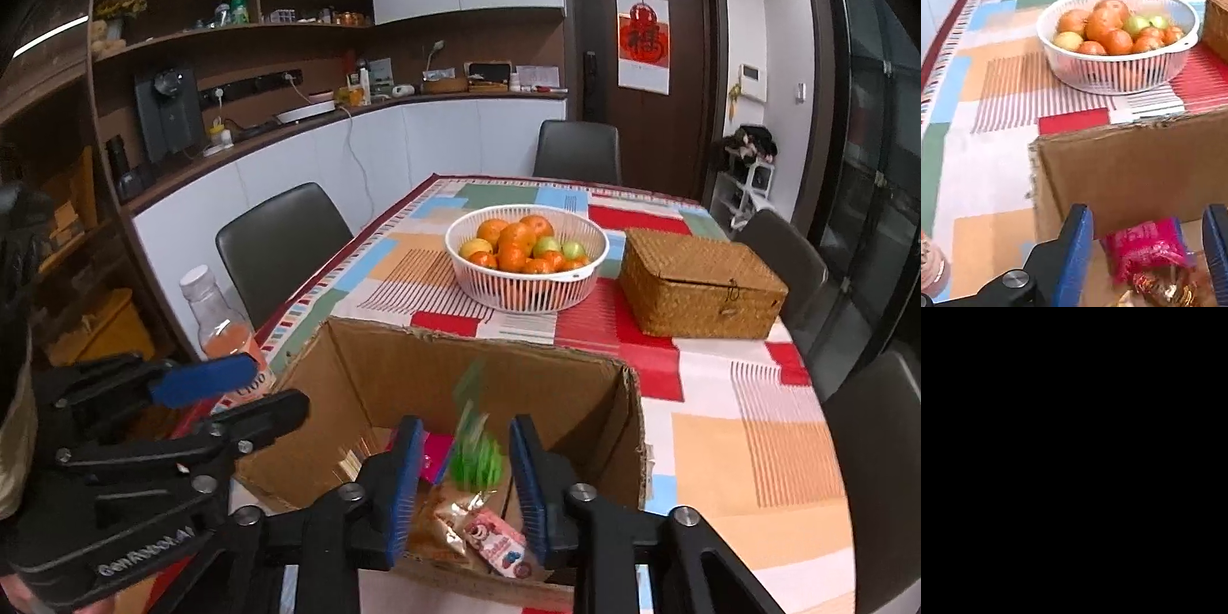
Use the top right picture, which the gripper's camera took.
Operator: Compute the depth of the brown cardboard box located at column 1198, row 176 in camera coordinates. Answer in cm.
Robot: 28.4 cm
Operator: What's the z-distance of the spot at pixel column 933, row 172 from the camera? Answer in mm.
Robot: 445 mm
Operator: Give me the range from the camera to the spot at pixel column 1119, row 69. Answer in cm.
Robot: 46.0 cm
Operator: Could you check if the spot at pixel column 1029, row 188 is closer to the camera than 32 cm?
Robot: no
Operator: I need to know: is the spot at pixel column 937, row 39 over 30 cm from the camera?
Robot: yes
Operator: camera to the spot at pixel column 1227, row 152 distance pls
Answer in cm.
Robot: 26.5 cm
